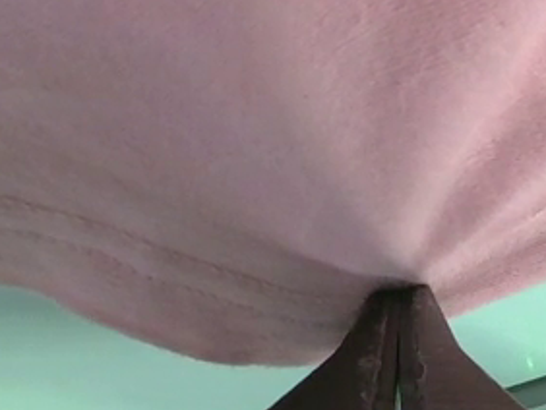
estimated depth of the surface at [235, 231] (inches):
5
estimated 3D distance, the surface at [237, 33] to the surface at [467, 366] (inches):
2
distance camera to the surface at [237, 33] (inches):
3
camera depth of the surface at [169, 142] (inches):
4
camera range to the surface at [504, 349] (inches):
8
deeper object, the surface at [128, 409] vs the surface at [467, 366]:
surface at [128, 409]
the surface at [128, 409] → the surface at [26, 304] length (inches):
3
